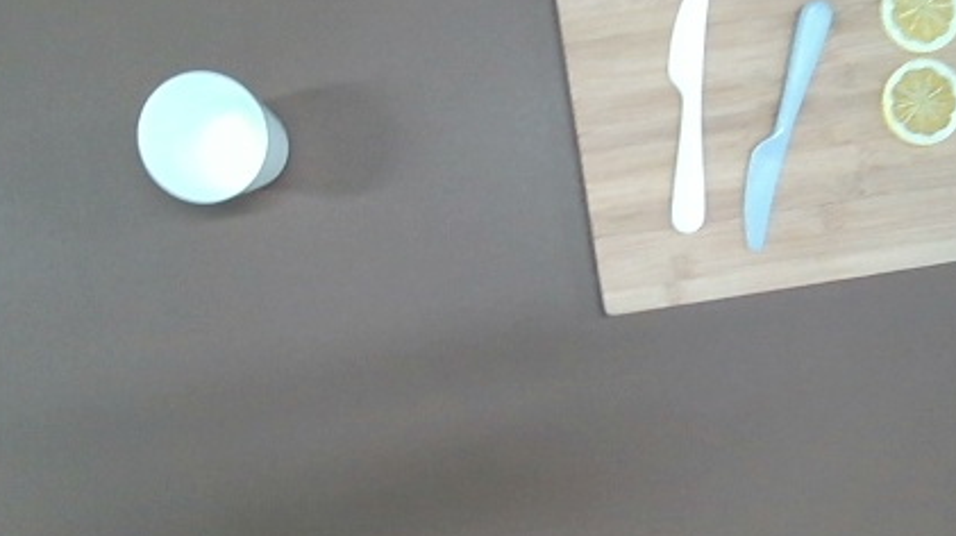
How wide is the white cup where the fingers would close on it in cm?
8.0 centimetres
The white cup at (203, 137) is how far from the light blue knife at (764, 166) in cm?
35.8 centimetres
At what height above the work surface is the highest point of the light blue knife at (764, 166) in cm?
1.8 centimetres
